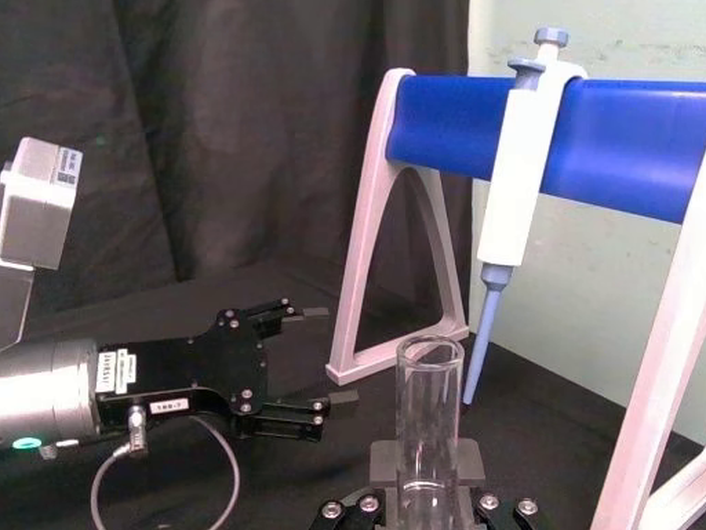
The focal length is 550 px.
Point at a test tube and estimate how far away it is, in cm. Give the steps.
Pixel: (430, 349)
Endpoints: (399, 451), (455, 451)
Size in the image = 455 - 399 = 56 px
Actual size ≈ 1.5 cm
Distance = focal length * actual size / size in the image = 550 * 1.5 / 56 = 14.7 cm
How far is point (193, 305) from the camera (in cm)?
67.2
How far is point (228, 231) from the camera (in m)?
0.766
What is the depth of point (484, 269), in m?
0.340
